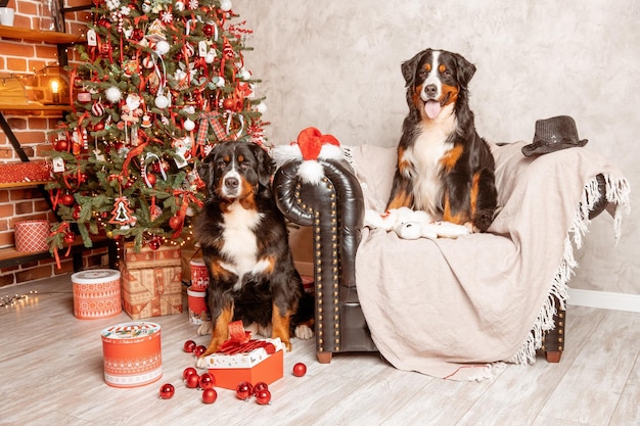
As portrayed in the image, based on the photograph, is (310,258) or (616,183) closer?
(616,183)

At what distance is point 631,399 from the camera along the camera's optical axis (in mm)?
2301

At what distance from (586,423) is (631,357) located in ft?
2.65

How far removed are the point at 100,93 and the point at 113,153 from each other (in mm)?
377

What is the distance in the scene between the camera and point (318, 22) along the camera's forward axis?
434 cm

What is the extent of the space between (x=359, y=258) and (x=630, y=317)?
71.7 inches

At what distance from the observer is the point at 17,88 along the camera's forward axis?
12.6ft

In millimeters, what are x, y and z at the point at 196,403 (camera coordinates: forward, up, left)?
(2316, -753, 488)

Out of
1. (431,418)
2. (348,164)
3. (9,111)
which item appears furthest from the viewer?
(9,111)

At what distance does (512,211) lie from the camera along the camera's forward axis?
8.67ft

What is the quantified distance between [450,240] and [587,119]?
1.53 metres

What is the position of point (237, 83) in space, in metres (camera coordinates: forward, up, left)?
(3.92, 0.87, 0.55)

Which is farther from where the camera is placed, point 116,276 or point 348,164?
point 116,276

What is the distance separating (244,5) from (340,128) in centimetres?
134

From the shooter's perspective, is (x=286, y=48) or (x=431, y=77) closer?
(x=431, y=77)

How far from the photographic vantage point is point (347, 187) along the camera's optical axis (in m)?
2.64

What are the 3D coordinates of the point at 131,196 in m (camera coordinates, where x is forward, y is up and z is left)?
(3.64, 0.10, 1.17)

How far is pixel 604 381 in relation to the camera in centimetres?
247

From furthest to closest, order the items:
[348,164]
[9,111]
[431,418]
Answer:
[9,111] > [348,164] > [431,418]

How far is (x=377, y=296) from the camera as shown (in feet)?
8.58

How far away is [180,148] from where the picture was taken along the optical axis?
11.3ft

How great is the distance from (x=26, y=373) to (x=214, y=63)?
219 cm

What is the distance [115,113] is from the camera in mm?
3479
